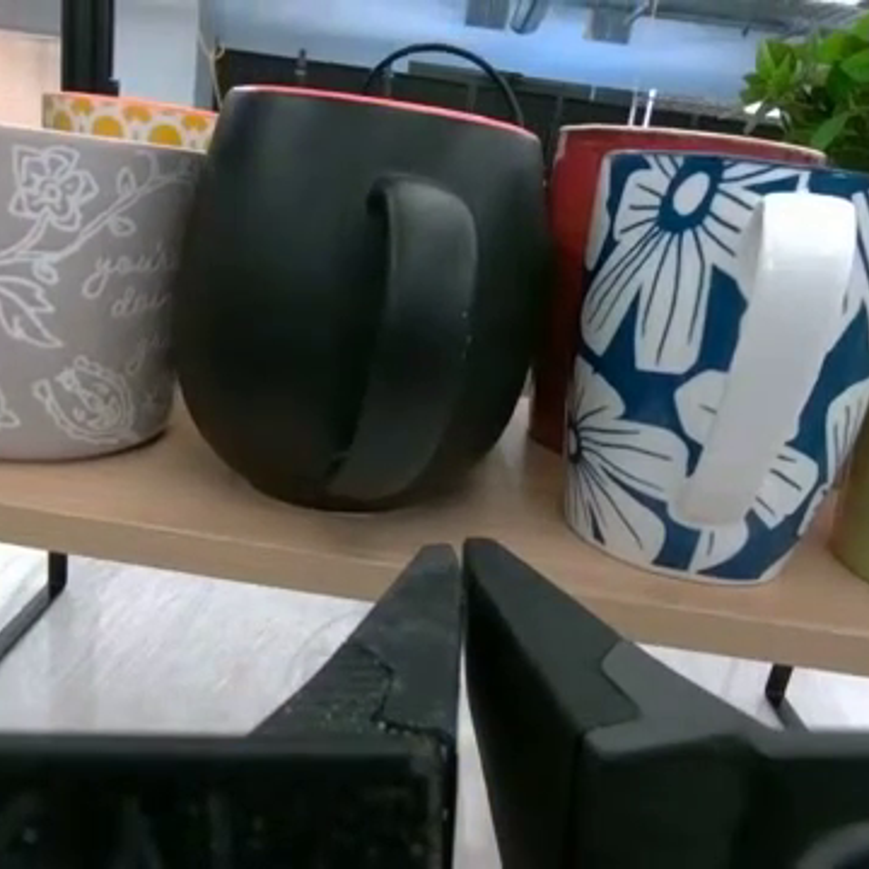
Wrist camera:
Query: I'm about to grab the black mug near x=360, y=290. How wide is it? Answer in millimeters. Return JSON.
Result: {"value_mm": 94}
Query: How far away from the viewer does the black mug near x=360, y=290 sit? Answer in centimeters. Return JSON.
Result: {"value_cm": 17.2}
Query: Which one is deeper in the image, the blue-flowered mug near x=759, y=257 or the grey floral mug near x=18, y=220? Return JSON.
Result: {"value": "grey floral mug"}
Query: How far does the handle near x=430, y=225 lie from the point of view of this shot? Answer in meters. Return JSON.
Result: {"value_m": 0.152}
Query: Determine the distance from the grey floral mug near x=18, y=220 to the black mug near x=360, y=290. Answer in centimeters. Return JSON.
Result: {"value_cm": 8.7}
